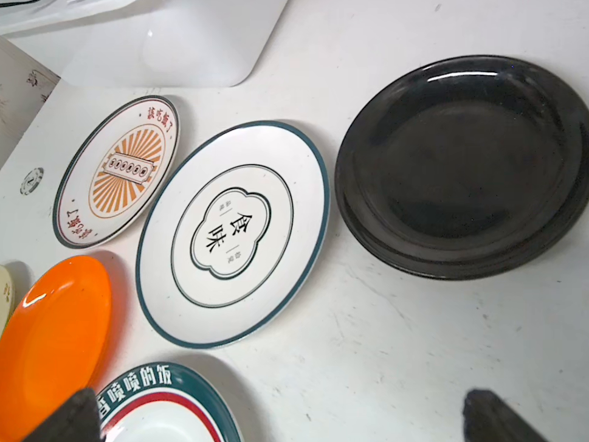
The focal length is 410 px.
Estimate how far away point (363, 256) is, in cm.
27.1
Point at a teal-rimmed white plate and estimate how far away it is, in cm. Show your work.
Position in the image: (236, 227)
Opposite edges: (161, 334), (305, 135)
Size in the image = √((305 - 161)² + (334 - 135)²) = 246 px
Physical size ≈ 17.8 cm
Distance = focal length · physical size / size in the image = 410 · 17.8 / 246 = 29.7 cm
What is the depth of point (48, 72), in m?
0.743
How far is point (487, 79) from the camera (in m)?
0.273
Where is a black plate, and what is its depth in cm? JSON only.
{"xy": [467, 163], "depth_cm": 26.4}
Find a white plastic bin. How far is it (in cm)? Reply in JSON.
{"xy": [175, 26], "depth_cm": 35.8}
